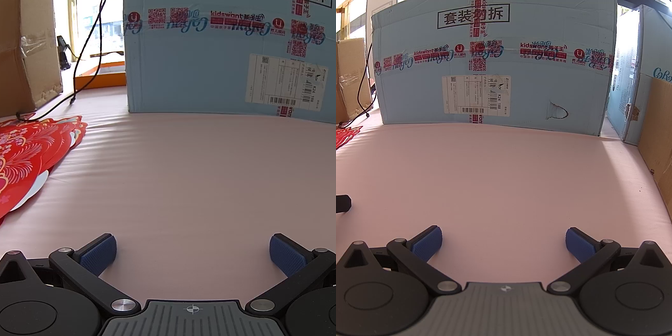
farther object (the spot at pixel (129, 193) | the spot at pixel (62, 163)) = the spot at pixel (62, 163)
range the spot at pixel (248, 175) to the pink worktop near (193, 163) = 0.06 meters
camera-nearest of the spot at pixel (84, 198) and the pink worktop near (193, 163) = the spot at pixel (84, 198)
